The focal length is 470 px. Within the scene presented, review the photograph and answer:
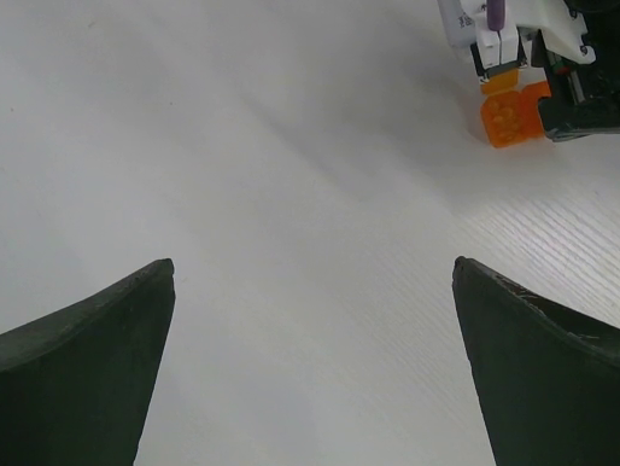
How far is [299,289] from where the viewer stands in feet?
1.225

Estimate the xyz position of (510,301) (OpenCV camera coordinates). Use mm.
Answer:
(45, 15, 104)

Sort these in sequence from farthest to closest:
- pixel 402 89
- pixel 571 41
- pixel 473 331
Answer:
1. pixel 402 89
2. pixel 571 41
3. pixel 473 331

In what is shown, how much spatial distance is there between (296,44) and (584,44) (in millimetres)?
234

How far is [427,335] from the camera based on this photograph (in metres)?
0.358

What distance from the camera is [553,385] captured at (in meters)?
0.085

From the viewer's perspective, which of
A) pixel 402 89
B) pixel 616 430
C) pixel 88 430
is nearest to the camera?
pixel 616 430

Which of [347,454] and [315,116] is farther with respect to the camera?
[315,116]

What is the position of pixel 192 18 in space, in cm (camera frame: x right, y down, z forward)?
(-10.5, -19.2, 41.4)

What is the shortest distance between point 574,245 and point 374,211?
0.154 meters

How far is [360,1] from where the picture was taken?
398 mm

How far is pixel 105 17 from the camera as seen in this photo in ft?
1.394

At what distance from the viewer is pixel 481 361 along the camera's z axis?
0.403 ft

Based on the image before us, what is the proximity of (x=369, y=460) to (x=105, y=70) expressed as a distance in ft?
1.288

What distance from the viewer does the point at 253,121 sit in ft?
1.297

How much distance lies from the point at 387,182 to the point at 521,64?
0.511 feet

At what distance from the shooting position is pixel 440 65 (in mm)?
382

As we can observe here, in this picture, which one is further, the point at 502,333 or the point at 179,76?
the point at 179,76

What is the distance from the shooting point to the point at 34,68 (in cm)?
42.7

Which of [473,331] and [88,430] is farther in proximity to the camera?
[473,331]

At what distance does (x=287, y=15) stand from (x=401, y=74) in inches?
4.47

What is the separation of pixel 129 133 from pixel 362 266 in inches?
9.07

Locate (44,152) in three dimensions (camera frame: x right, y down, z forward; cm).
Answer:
(-23.4, -7.1, 41.5)
